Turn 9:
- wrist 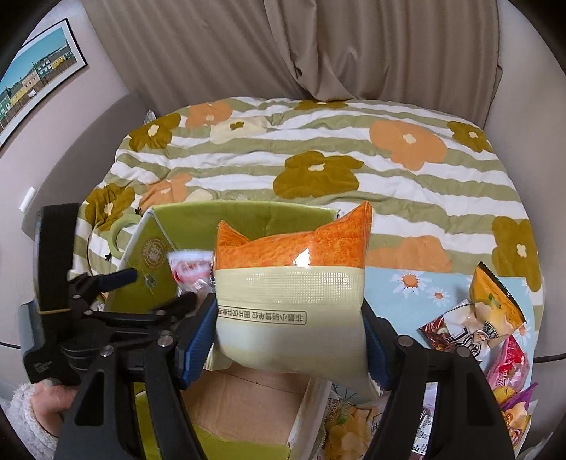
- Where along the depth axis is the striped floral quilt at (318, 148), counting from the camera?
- 698 mm.
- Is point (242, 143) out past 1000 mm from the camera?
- Nope.
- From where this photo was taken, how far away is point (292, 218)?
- 223 mm.
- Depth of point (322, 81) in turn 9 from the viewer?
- 797 mm.
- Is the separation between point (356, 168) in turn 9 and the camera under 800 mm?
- Yep.
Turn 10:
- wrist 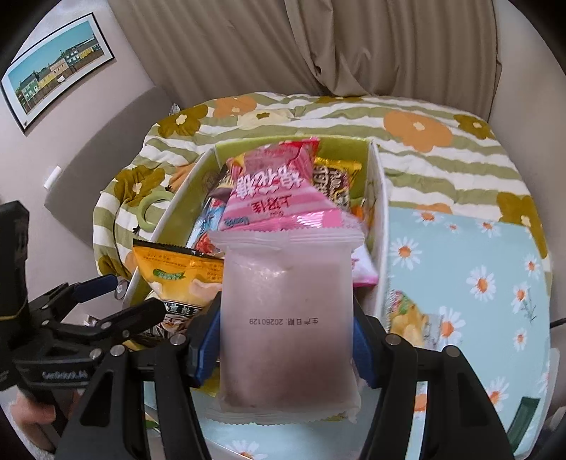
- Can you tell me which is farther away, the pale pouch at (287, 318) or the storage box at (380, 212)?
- The storage box.
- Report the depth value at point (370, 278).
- 163 mm.
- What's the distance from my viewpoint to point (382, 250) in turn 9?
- 488 mm.
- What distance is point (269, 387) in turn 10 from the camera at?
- 80 mm.
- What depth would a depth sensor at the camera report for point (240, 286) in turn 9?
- 89 mm.
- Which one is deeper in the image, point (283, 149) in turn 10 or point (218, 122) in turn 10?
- Point (218, 122) in turn 10.
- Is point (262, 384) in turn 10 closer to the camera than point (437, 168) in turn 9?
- Yep.
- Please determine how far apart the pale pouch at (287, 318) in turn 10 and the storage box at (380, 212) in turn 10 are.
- 153 mm.
